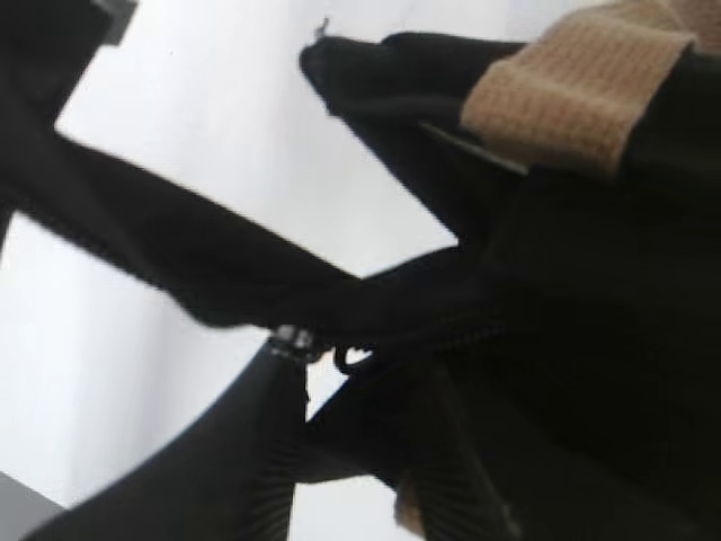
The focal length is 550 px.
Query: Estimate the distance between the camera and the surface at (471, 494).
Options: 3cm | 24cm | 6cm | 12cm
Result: 6cm
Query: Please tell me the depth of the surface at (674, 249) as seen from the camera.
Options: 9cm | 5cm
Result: 9cm
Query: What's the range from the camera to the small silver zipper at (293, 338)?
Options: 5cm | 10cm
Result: 10cm
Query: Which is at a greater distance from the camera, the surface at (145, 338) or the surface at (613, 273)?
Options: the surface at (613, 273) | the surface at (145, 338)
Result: the surface at (145, 338)
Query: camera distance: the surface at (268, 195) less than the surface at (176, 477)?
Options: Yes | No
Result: No
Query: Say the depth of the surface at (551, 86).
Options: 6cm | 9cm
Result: 9cm
